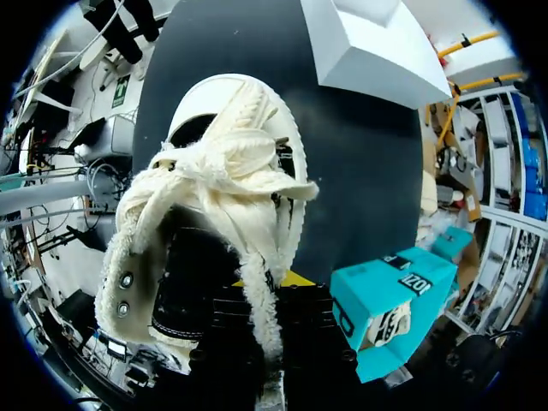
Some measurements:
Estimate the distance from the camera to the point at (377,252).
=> 36.8 cm
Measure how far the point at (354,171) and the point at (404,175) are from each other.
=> 15.5 cm
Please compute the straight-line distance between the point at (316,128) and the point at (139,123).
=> 35.8 cm
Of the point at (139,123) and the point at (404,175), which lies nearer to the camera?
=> the point at (139,123)
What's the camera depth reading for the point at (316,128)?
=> 31.2 cm
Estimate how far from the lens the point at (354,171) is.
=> 33.2 cm
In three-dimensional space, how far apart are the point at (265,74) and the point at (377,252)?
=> 45.3 cm
